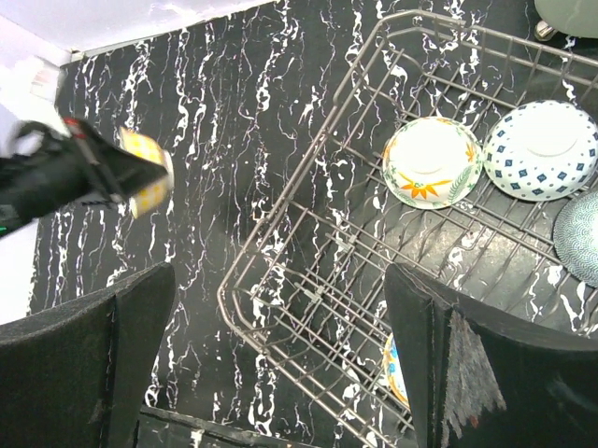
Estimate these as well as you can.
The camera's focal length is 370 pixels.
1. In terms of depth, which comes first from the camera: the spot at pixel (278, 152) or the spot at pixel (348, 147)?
the spot at pixel (348, 147)
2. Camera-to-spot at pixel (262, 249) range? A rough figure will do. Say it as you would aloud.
fifty-seven centimetres
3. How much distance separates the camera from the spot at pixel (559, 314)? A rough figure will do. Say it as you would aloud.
forty centimetres
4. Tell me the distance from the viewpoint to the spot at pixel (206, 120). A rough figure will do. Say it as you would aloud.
sixty-five centimetres
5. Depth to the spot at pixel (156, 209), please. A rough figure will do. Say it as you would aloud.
sixty-seven centimetres
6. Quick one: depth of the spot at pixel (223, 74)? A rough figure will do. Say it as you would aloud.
sixty-five centimetres
